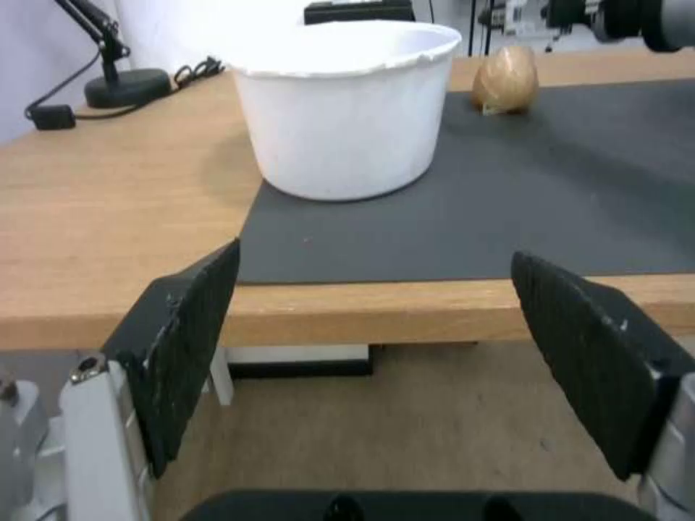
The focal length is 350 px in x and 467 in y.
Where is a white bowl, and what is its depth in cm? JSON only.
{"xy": [339, 108], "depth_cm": 27.6}
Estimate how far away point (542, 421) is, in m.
1.054
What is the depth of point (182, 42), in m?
0.787
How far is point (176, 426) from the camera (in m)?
0.086
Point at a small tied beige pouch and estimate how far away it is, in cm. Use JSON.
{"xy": [507, 79], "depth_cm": 44.8}
